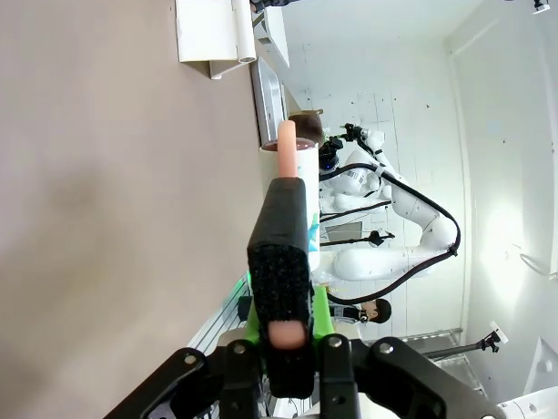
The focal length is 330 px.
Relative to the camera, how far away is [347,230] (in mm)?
3020

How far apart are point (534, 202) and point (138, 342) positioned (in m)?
2.908

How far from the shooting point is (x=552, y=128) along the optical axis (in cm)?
174.0

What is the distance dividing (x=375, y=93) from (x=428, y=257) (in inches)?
126.41

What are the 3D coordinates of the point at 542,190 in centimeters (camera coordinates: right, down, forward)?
(206.3, -17.4, 199.0)

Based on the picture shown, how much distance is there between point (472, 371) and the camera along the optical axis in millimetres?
3388

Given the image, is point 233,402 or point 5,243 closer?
point 233,402

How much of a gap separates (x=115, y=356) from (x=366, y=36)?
166.83 inches

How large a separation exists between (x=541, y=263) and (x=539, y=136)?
3.378 ft

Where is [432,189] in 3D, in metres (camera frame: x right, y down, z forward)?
(1.887, -0.267, 3.737)

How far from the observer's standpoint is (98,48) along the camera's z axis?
0.241 m

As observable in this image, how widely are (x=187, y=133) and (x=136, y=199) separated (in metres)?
0.156

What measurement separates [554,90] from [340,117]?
8.308ft

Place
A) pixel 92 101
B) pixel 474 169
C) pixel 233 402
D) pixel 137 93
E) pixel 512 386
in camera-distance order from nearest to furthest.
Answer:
1. pixel 233 402
2. pixel 92 101
3. pixel 137 93
4. pixel 512 386
5. pixel 474 169

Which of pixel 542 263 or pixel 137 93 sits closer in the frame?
pixel 137 93

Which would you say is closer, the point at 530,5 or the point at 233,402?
the point at 233,402

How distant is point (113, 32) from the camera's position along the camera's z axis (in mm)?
261

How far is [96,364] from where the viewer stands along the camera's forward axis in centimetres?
20.8

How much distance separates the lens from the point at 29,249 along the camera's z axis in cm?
16.7

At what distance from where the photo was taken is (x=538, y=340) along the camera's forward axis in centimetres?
200.4

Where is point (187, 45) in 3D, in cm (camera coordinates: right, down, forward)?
(-12.7, -22.7, 40.7)

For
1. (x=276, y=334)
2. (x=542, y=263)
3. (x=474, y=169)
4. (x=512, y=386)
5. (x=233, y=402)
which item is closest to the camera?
(x=233, y=402)

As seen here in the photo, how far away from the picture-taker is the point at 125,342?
9.86 inches
